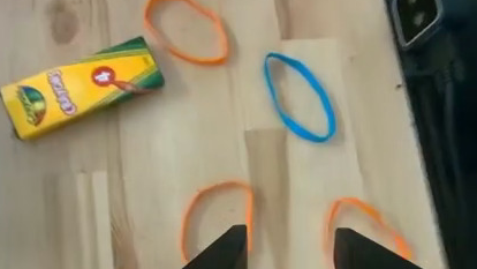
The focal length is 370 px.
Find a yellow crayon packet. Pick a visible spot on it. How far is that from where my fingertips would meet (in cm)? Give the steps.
Where the fingertips would meet: pixel (291, 249), depth ≈ 11.0 cm
Yellow crayon packet: pixel (83, 84), depth ≈ 24.2 cm
Forward = object depth - fingertip depth = 24.2 - 11.0 = 13.2 cm
Right of the fingertips ≈ -12.3 cm
Down from the fingertips ≈ -8.4 cm
Distance = √(forward² + right² + down²) = √(13.2² + (-12.3)² + (-8.4)²) = 19.9 cm
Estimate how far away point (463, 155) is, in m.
0.290
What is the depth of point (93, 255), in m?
0.234
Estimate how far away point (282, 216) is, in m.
0.258
